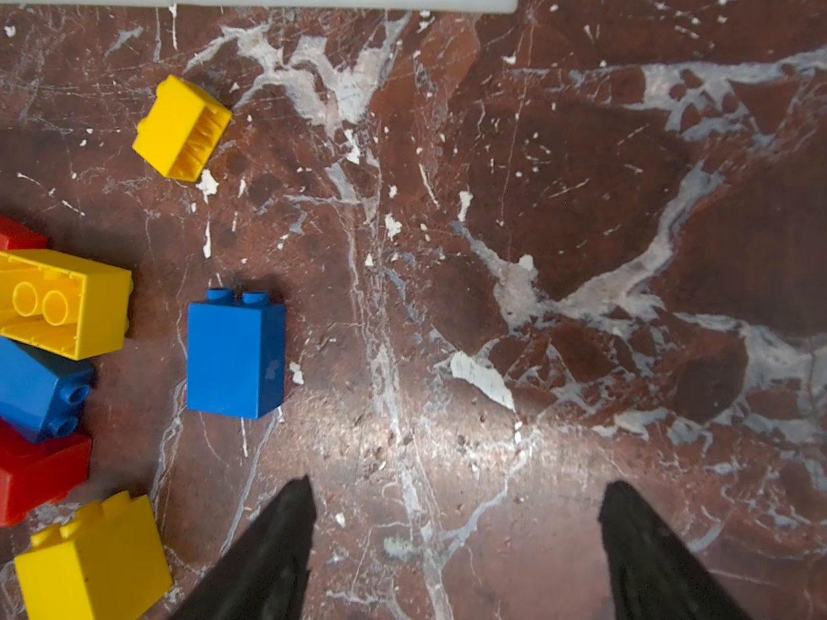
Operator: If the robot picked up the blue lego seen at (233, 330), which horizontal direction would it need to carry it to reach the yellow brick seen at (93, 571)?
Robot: left
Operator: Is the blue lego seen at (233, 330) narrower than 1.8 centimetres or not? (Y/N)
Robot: N
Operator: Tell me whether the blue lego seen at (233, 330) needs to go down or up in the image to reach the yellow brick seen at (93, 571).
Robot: down
